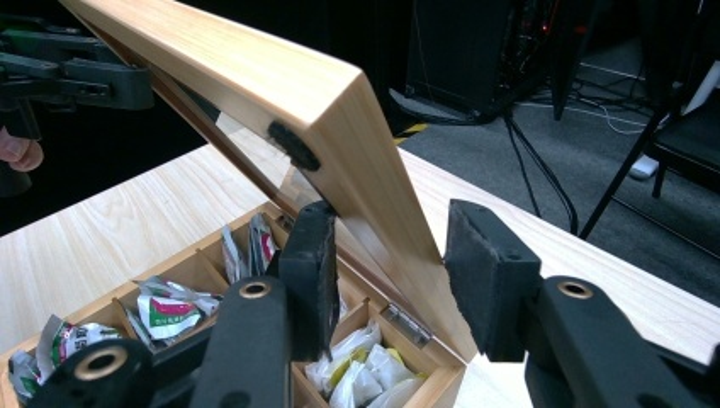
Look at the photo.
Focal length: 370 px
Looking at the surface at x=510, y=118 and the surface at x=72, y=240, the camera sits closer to the surface at x=72, y=240.
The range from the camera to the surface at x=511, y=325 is 3 inches.
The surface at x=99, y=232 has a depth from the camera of 18 inches.
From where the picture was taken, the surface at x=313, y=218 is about 4 inches away.
